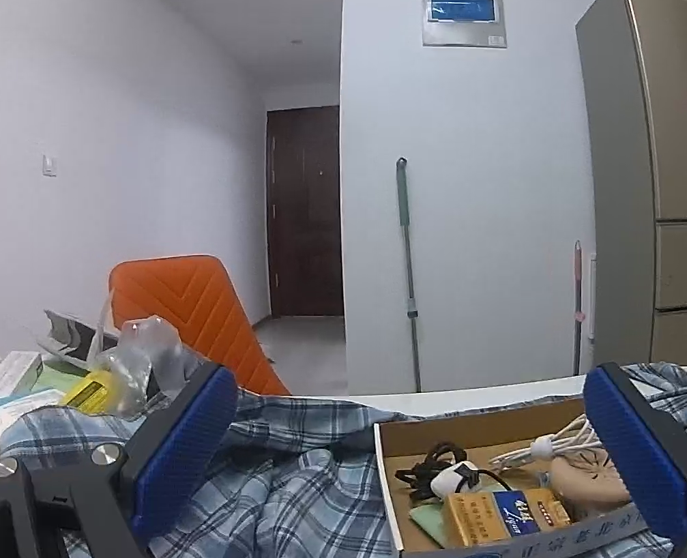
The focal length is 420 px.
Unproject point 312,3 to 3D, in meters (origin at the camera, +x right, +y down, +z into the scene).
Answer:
(-0.270, -1.797, 2.335)

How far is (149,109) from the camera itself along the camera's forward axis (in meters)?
2.17

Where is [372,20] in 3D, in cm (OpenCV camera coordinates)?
(7.9, -99.4, 140.3)

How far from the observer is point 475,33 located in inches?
52.70

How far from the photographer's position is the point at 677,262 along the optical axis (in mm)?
873

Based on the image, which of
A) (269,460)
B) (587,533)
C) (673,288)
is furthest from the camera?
(673,288)

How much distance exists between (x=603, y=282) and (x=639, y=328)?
1.039 ft

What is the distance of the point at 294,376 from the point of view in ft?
9.03

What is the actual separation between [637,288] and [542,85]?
83.5 centimetres

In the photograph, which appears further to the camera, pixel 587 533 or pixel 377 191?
pixel 377 191

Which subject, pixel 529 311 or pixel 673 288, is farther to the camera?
pixel 529 311

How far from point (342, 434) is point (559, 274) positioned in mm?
1293

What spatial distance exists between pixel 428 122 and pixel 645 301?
96.3 centimetres

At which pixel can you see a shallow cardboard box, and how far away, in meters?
(512, 552), 0.205 meters

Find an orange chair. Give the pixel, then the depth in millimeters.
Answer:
(185, 308), 923 millimeters

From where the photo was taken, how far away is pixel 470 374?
1499 mm

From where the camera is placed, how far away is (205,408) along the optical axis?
3.86 inches

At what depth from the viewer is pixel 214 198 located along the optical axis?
3154mm

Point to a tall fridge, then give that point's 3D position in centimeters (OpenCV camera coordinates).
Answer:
(682, 166), at (90.9, -29.3, 83.1)

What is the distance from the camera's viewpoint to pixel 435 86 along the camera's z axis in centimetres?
139.8
